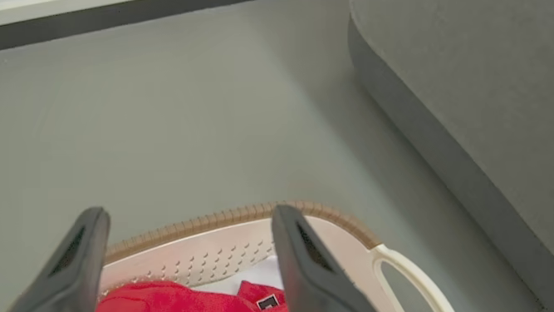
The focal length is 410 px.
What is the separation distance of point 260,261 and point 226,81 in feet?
1.04

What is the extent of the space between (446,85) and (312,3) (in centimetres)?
37.3

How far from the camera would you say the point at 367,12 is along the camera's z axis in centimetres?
55.2

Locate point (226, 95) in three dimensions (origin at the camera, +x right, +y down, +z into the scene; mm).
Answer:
(-74, -89, 598)

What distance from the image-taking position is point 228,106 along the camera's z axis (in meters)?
0.59

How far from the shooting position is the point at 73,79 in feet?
1.75

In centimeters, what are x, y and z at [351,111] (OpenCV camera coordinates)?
(10.7, -6.6, 65.0)

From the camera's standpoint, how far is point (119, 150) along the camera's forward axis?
49.1 cm

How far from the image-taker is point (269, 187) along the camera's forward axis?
1.727 ft

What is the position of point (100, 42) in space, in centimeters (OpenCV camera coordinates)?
(-26.6, -17.7, 58.7)

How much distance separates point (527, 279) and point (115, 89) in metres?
0.55

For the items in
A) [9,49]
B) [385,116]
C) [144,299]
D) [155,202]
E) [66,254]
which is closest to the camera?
[66,254]

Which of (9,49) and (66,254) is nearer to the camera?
(66,254)

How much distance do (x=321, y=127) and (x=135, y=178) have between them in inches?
10.97

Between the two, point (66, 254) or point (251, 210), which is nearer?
point (66, 254)

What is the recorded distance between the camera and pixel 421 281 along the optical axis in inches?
11.98

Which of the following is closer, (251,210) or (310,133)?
(251,210)

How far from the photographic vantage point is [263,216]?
325 millimetres

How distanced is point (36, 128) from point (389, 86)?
1.497ft

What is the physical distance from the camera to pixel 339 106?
2.124ft

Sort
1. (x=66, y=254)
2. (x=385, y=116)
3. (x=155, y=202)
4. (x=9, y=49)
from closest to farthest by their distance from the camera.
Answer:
(x=66, y=254) < (x=155, y=202) < (x=9, y=49) < (x=385, y=116)

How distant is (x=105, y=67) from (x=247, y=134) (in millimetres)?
230

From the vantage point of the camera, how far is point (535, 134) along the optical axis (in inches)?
16.90
